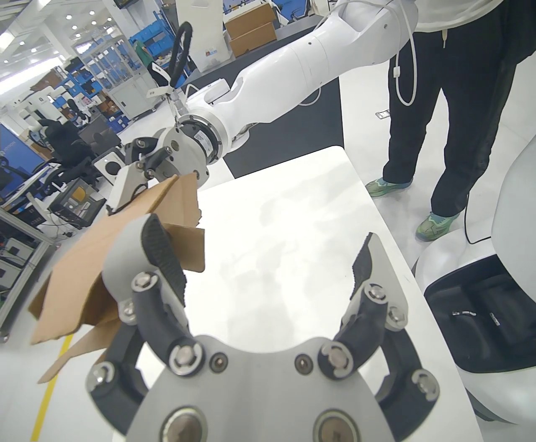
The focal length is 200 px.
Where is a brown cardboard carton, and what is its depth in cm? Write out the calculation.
Position in the image: (261, 14)
Edge pixels: (227, 30), (272, 10)
Size in the image = √((272 - 227)² + (30 - 10)²) = 49 px
Physical size ≈ 20.9 cm
Distance = focal length × physical size / size in the image = 200 × 20.9 / 49 = 85.3 cm
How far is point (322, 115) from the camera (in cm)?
105.0
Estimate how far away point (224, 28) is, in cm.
88.0
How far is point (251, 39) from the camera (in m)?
0.858
